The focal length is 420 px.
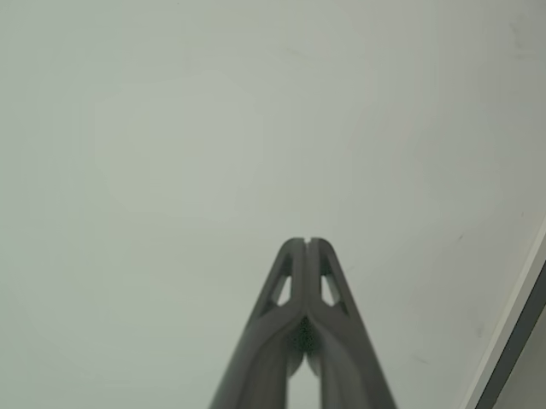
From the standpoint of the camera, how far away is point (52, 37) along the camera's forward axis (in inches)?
20.31

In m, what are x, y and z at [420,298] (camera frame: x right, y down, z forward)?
(0.245, 0.157, 0.674)

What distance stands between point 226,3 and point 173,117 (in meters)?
0.152

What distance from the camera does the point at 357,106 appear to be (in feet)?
1.761

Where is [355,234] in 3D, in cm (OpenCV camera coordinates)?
(12.2, 4.5, 62.2)

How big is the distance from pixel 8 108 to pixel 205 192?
0.262 m

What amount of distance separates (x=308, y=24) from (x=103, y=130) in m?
0.291

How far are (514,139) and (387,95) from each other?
0.632ft

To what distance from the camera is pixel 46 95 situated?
54.7 centimetres

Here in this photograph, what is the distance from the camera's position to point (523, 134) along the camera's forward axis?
21.44 inches

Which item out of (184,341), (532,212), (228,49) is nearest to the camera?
(228,49)

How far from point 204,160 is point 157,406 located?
523mm

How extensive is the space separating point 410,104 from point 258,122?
0.650ft

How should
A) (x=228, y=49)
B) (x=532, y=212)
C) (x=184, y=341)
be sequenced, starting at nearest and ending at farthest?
(x=228, y=49) → (x=532, y=212) → (x=184, y=341)

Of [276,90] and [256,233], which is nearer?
[276,90]

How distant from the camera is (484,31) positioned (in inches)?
19.27

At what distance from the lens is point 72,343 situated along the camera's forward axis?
2.416ft

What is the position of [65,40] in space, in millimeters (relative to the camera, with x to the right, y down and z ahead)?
(-243, -192, 516)

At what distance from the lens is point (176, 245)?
2.104ft

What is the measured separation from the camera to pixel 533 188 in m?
0.580

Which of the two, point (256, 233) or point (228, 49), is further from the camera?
point (256, 233)

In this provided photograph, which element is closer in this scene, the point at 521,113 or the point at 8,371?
the point at 521,113

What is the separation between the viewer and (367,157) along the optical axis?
0.567 m
